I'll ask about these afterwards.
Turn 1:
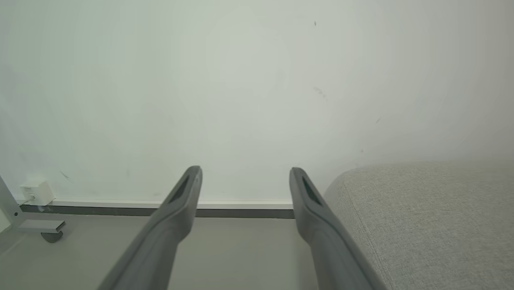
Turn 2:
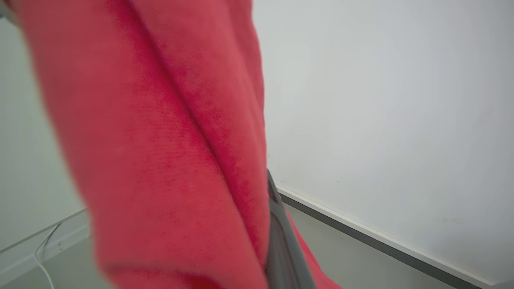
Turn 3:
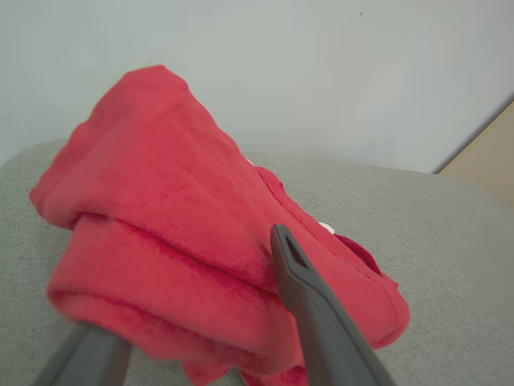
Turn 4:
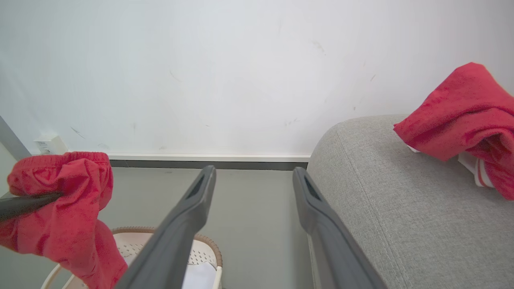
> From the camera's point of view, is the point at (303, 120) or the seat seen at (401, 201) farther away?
Farther: the point at (303, 120)
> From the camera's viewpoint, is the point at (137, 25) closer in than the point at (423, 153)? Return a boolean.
False
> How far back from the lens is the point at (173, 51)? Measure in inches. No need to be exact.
22 in from the camera.
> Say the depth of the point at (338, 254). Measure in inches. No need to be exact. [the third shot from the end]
I'd estimate 25 in.
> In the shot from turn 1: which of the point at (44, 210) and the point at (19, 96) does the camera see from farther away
The point at (44, 210), I'd say.
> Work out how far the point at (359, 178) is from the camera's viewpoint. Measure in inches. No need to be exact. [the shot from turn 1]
16 in from the camera.
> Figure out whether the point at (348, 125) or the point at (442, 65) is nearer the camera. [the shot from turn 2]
Pretty sure it's the point at (442, 65).
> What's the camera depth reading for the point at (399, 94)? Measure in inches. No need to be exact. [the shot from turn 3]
Depth: 27 in.
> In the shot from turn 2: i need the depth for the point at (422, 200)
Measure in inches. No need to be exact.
Roughly 20 in from the viewpoint.
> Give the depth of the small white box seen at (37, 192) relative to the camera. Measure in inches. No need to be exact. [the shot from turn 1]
Somewhere near 30 in.
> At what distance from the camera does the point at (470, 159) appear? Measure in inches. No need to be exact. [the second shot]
Approximately 17 in.
